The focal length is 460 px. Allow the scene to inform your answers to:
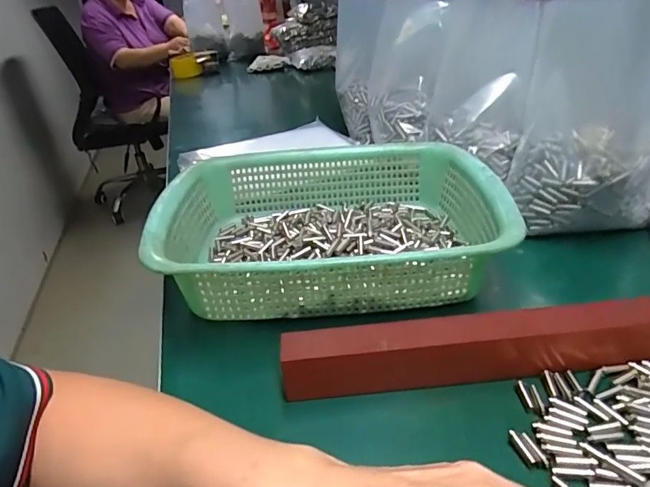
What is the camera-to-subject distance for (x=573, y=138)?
452 millimetres

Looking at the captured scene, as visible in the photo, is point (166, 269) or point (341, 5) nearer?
point (166, 269)

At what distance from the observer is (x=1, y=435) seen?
0.24m

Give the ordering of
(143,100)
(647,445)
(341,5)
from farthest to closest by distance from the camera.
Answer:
1. (143,100)
2. (341,5)
3. (647,445)

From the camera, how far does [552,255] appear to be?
18.33 inches

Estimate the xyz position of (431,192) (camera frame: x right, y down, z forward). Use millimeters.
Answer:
(119, -57, 511)

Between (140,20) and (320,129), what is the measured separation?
4.987 ft

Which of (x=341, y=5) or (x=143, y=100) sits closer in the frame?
(x=341, y=5)

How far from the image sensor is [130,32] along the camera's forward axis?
1.82 m

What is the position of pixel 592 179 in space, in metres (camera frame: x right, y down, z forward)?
(0.238, -0.057, 0.406)

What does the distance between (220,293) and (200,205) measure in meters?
0.15

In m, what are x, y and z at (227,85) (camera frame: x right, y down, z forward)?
(-0.274, -0.447, 1.289)

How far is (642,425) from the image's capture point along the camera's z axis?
26.8cm

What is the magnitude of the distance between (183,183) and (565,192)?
36.2 centimetres

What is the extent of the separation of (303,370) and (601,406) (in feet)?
0.60

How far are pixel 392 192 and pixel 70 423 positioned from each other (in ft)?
1.23

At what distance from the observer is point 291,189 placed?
1.704ft

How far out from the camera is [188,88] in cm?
136.3

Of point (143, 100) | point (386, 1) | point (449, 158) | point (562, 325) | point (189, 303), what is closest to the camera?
point (562, 325)

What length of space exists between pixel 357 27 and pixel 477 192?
0.39 m

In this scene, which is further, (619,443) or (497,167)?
(497,167)

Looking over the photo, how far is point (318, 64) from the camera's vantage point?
1318 mm

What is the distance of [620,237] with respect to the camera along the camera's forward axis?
45.9 centimetres
